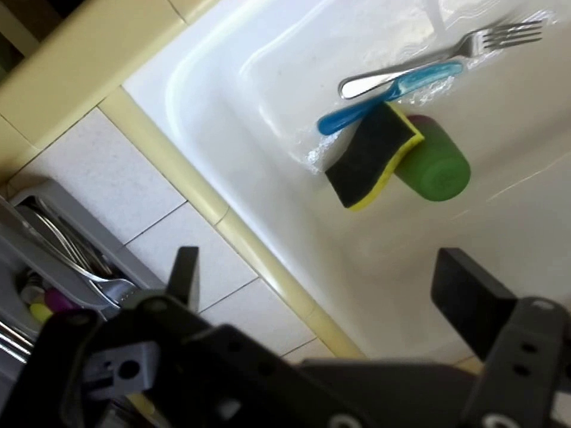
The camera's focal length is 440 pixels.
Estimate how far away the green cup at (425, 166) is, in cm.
45.4
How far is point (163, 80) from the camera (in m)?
0.355
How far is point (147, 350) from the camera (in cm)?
11.3
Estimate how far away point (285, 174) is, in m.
0.550
